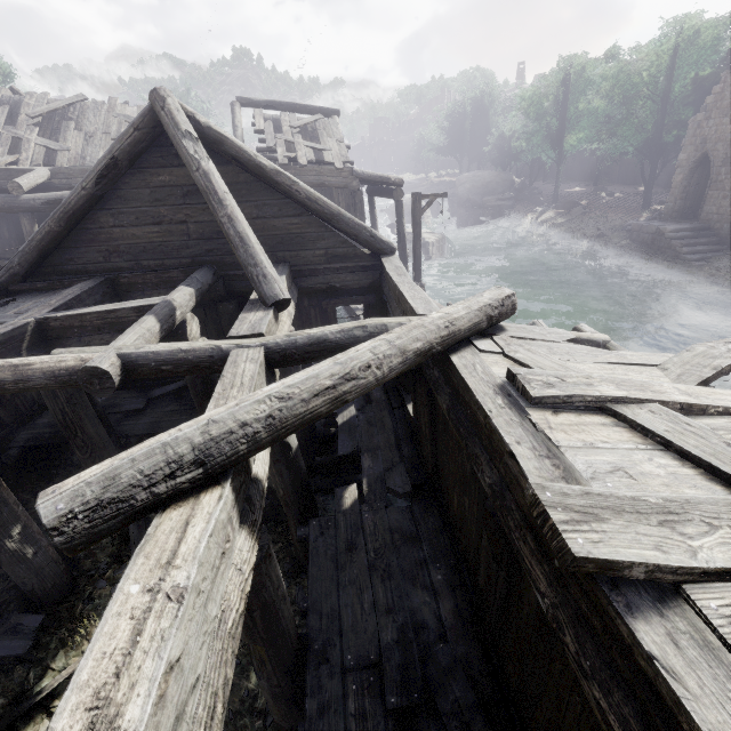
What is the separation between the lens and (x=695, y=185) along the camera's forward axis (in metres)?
23.4

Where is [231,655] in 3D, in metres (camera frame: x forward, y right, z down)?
(2.13, -0.78, 1.68)

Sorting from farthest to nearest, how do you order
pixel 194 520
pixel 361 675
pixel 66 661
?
pixel 66 661 → pixel 361 675 → pixel 194 520

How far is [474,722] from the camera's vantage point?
3.54m

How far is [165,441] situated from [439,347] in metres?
2.62

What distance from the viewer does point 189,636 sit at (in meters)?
1.84

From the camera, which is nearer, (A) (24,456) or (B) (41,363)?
(B) (41,363)

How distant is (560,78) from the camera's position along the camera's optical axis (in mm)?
30906

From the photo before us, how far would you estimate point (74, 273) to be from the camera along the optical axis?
8141 millimetres

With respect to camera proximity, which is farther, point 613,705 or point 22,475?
point 22,475

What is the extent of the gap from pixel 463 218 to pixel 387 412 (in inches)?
1586

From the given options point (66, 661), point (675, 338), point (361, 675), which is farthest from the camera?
point (675, 338)

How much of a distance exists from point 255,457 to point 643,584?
9.41 ft

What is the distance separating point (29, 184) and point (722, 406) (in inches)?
704

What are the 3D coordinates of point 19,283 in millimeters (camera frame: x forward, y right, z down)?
(7930, -7496, -1772)

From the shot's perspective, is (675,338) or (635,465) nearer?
(635,465)

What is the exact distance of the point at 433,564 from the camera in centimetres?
507

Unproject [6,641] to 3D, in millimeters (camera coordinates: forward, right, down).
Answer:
(5340, -5248, 4030)

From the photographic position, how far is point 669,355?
15.6 feet

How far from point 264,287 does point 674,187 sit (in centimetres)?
3087

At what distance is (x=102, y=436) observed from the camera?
7207 mm

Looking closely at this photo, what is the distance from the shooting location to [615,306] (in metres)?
18.9

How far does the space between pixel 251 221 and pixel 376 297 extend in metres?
3.36
